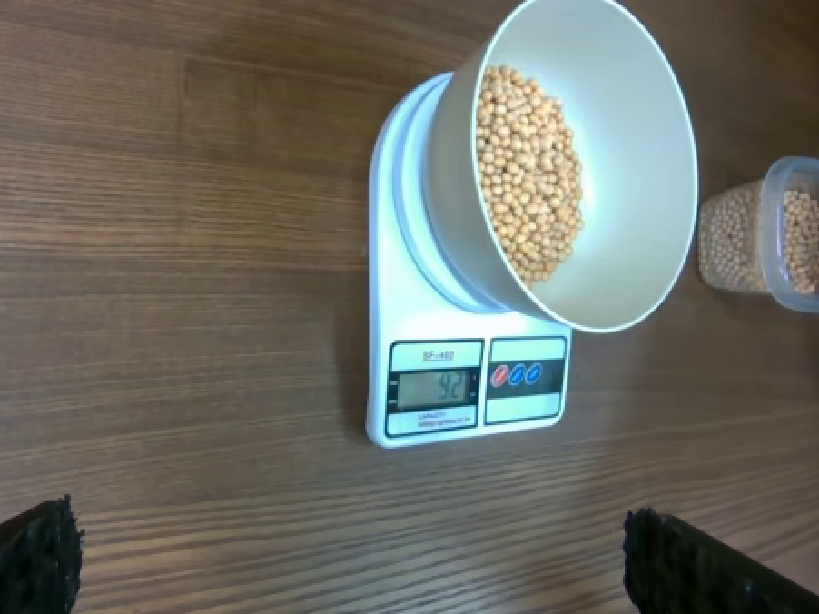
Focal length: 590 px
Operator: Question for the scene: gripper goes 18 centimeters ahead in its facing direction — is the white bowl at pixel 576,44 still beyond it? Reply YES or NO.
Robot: YES.
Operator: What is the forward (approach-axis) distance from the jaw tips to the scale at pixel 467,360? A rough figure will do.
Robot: 24 centimeters.
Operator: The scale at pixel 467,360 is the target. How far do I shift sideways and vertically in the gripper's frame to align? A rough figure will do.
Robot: Right by 6 centimeters, down by 10 centimeters.
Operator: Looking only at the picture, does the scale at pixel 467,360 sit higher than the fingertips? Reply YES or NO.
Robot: YES.
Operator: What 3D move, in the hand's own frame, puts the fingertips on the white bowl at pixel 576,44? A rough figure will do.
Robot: Right by 11 centimeters, up by 7 centimeters, forward by 28 centimeters.
